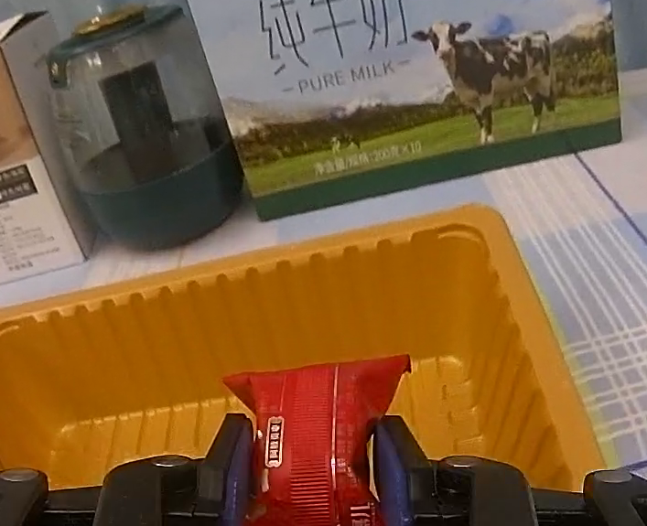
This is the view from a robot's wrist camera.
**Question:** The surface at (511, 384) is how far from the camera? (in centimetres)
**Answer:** about 25.0 cm

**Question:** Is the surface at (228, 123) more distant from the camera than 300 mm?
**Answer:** yes

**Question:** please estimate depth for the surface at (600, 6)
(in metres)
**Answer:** about 0.410 m

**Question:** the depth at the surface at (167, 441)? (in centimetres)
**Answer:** about 32.2 cm

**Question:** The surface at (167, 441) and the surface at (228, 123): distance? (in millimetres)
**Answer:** about 224 mm

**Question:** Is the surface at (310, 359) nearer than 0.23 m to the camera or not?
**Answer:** no

